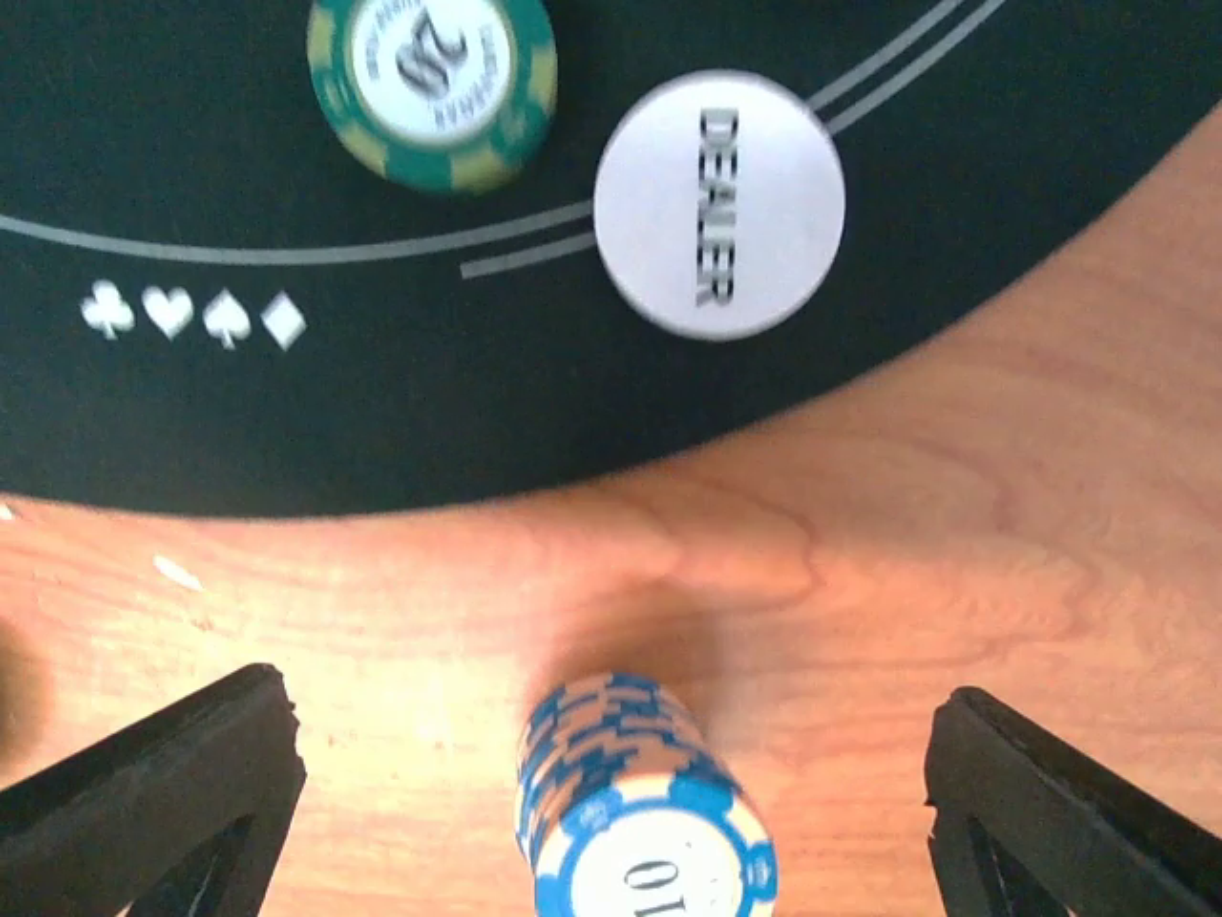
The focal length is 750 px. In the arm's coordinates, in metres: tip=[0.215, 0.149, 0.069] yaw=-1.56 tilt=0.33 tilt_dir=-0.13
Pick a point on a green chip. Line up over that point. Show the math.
Green chip: at (434, 90)
Spot straight below the gripper: (608, 584)
Error right in the picture ≈ -0.029 m
Error up in the picture ≈ 0.089 m
Picture right, in the arm's axes = (cos(yaw), sin(yaw)) = (cos(-1.56), sin(-1.56)) = (0.011, -1.000)
Picture up, in the arm's axes = (-sin(yaw), cos(yaw)) = (1.000, 0.011)
Move = error right × picture right + error up × picture up = -0.029 × (0.011, -1.000) + 0.089 × (1.000, 0.011) = (0.089, 0.030) m
New position = tip + move = (0.215, 0.149) + (0.089, 0.030) = (0.304, 0.179) m
Length of the move = √(0.089² + 0.030²) = 0.094 m
Lined up before the move (within 0.02 m)? 0.094 ≥ 0.02, so no
